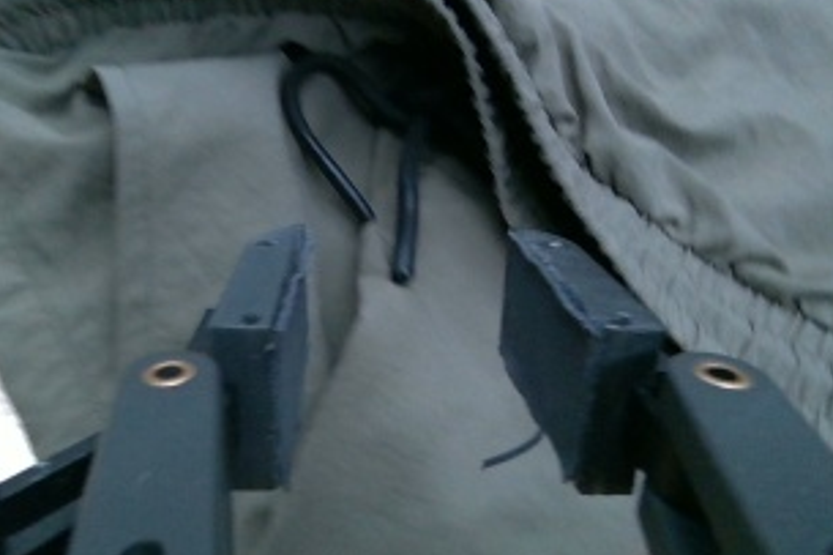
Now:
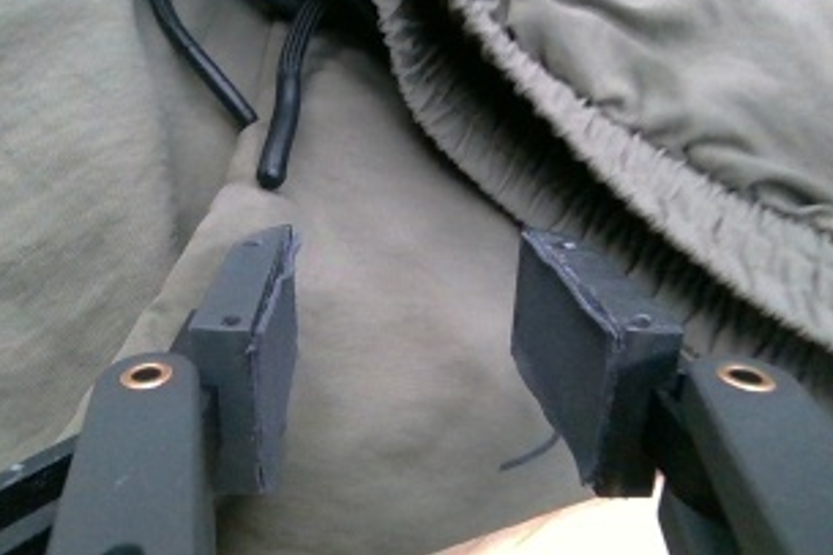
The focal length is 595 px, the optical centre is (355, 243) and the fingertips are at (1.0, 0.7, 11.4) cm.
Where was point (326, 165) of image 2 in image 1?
[437, 263]
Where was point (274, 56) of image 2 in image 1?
[388, 161]
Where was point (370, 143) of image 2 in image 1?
[469, 245]
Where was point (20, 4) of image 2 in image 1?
[205, 129]
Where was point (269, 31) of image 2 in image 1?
[375, 135]
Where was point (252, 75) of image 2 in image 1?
[363, 173]
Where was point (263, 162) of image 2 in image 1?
[396, 262]
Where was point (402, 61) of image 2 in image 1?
[501, 176]
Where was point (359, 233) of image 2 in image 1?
[465, 323]
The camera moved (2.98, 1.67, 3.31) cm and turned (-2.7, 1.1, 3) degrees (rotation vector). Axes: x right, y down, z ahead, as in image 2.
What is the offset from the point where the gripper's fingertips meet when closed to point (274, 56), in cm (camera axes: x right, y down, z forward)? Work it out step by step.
In image 1: (388, 161)
Lens distortion: small
With the camera's turn undone = (388, 161) rotated by (2.7, -1.1, -3) degrees = (372, 131)
Parallax in x = 372 - 274 = 98 px
Pixels from centre = 372 - 355 = 17 px
Depth = (focal length × move right - pixels from centre × move ahead) / parallax = (595 × 2.98 - 17 × 3.31) / 98 = (1773.1 - 56.27) / 98 = 1716.83 / 98 = 17.5 cm
Right of the camera = (x - centre x) × depth / focal length = (274 - 355) × 17.5 / 595 = -2.4 cm
Down from the camera = (y - centre y) × depth / focal length = (56 - 243) × 17.5 / 595 = -5.5 cm
Offset = (right, down, depth) - fingertips = (-2.4, -5.5, 17.5) - (1.0, 0.7, 11.4) = (-3.4, -6.2, 6.1) cm
Between the fingers? no
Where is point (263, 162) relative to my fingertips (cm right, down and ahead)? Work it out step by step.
In image 1: (396, 262)
Lens distortion: small
With the camera's turn undone = (396, 262) rotated by (2.7, -1.1, -3) degrees = (385, 232)
Parallax in x = 385 - 263 = 122 px
Pixels from centre = 385 - 355 = 30 px
Depth = (focal length × move right - pixels from centre × move ahead) / parallax = (595 × 2.98 - 30 × 3.31) / 122 = (1773.1 - 99.3) / 122 = 1673.8 / 122 = 13.7 cm
Right of the camera = (x - centre x) × depth / focal length = (263 - 355) × 13.7 / 595 = -2.1 cm
Down from the camera = (y - centre y) × depth / focal length = (162 - 243) × 13.7 / 595 = -1.9 cm
Offset = (right, down, depth) - fingertips = (-2.1, -1.9, 13.7) - (1.0, 0.7, 11.4) = (-3.1, -2.6, 2.3) cm
Between the fingers? no
